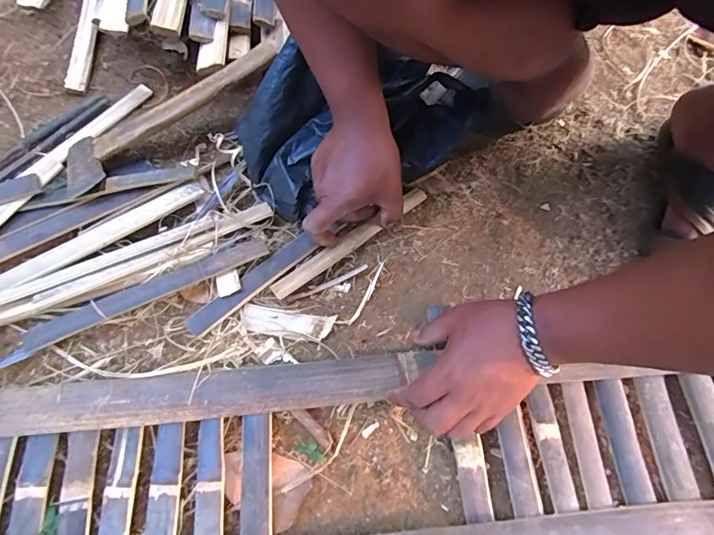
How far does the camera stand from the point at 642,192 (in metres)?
0.525

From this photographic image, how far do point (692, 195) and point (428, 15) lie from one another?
403 millimetres

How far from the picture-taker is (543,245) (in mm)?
506

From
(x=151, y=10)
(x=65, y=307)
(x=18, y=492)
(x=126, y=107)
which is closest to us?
(x=18, y=492)

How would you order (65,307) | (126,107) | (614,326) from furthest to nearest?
(126,107)
(65,307)
(614,326)

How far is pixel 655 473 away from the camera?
0.402m

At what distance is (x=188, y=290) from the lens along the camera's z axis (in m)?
0.474

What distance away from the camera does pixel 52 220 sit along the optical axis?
1.592 ft

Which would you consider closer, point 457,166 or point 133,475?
point 133,475

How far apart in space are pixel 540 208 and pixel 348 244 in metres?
0.236

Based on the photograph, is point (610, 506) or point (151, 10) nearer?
point (610, 506)

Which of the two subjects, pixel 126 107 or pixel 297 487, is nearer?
pixel 297 487

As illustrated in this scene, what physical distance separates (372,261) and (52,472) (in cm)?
35.8

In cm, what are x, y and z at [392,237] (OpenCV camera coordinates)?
(4.3, -3.6, 51.0)

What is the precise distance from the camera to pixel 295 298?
48.0cm

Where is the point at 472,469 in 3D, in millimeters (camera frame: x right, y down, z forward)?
(109, 189, 404)

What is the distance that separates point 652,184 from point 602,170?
0.194 feet

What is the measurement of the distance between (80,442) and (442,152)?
17.99 inches

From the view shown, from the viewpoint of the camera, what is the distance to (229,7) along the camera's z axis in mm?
543

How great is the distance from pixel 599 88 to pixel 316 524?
641mm

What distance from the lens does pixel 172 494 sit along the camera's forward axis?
1.261ft

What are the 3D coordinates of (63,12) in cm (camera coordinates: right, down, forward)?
(-39.5, -34.5, 60.3)

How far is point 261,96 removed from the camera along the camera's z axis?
460 mm
